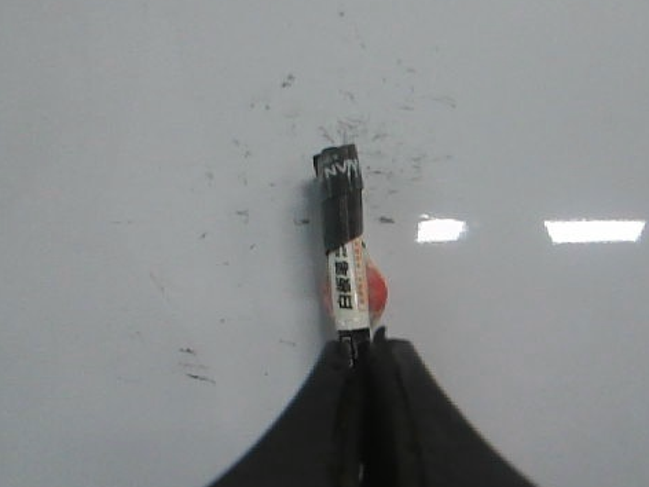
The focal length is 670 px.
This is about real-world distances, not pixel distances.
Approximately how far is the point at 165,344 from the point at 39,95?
0.135 m

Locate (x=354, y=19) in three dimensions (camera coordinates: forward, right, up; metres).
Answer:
(0.327, 0.014, 0.109)

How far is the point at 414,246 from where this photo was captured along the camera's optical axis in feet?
1.062

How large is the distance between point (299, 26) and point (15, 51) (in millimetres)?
137

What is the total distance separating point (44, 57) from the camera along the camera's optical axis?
1.108 ft

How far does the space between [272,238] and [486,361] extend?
11.9cm

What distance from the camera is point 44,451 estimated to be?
0.329 m

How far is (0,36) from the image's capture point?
13.38 inches

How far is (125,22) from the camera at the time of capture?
13.20 inches

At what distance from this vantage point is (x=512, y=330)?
12.71 inches

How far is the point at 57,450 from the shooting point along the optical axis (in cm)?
32.9

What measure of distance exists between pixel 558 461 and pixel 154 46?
11.10 inches

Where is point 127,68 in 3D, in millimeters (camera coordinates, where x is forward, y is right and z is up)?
(334, -95, 85)

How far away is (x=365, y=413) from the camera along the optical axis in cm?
11.0
